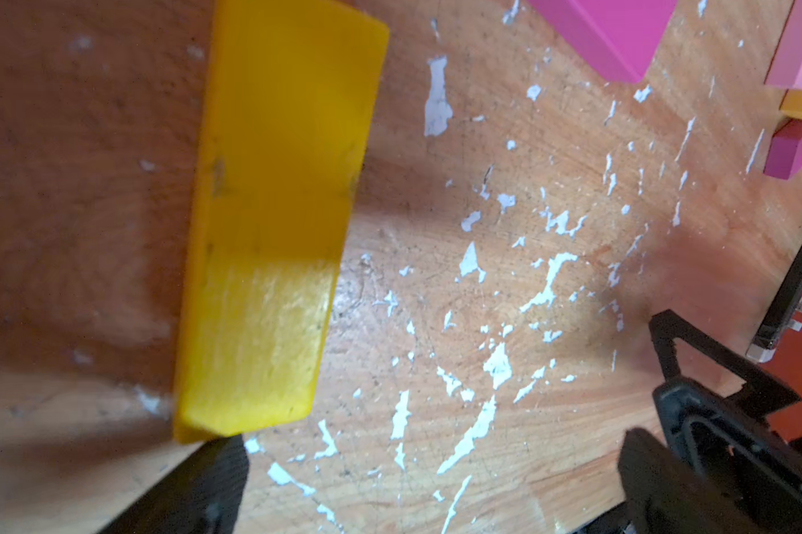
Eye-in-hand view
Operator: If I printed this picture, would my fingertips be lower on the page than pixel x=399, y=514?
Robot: No.
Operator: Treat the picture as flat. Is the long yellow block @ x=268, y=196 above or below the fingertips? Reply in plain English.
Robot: In the picture, the long yellow block @ x=268, y=196 is above the fingertips.
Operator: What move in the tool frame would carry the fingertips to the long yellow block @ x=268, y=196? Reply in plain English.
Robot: In the end effector's frame, the offset from the fingertips to the long yellow block @ x=268, y=196 is 3.1 centimetres left, 6.0 centimetres up and 0.7 centimetres forward.
